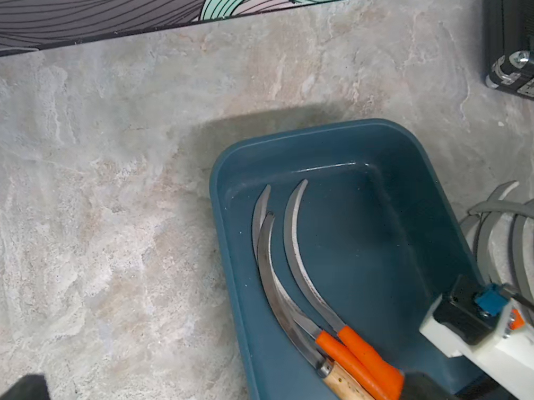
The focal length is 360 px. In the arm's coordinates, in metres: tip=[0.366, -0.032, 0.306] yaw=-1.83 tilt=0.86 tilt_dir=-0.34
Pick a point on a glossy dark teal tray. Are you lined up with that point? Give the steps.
Glossy dark teal tray: pixel (383, 247)
Going straight down, the gripper lands at: (200, 349)
Gap right in the picture ≈ 0.213 m
Gap up in the picture ≈ 0.101 m
Picture right, in the arm's axes = (cos(yaw), sin(yaw)) = (cos(-1.83), sin(-1.83)) = (-0.256, -0.967)
Picture up, in the arm's axes = (-sin(yaw), cos(yaw)) = (0.967, -0.256)
Move = gap right × picture right + gap up × picture up = 0.213 × (-0.256, -0.967) + 0.101 × (0.967, -0.256) = (0.043, -0.232) m
Target = tip + move = (0.366, -0.032) + (0.043, -0.232) = (0.409, -0.264) m
Length of the move = √(0.043² + (-0.232)²) = 0.236 m
Lined up (within 0.02 m)? 0.236 ≥ 0.02, so no
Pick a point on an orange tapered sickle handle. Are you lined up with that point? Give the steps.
Orange tapered sickle handle: pixel (333, 348)
Going straight down, the gripper lands at: (200, 349)
Gap right in the picture ≈ 0.138 m
Gap up in the picture ≈ -0.001 m
Picture right, in the arm's axes = (cos(yaw), sin(yaw)) = (cos(-1.83), sin(-1.83)) = (-0.256, -0.967)
Picture up, in the arm's axes = (-sin(yaw), cos(yaw)) = (0.967, -0.256)
Move = gap right × picture right + gap up × picture up = 0.138 × (-0.256, -0.967) + (-0.001) × (0.967, -0.256) = (-0.036, -0.133) m
Target = tip + move = (0.366, -0.032) + (-0.036, -0.133) = (0.330, -0.165) m
Length of the move = √((-0.036)² + (-0.133)²) = 0.138 m
Lined up (within 0.02 m)? 0.138 ≥ 0.02, so no
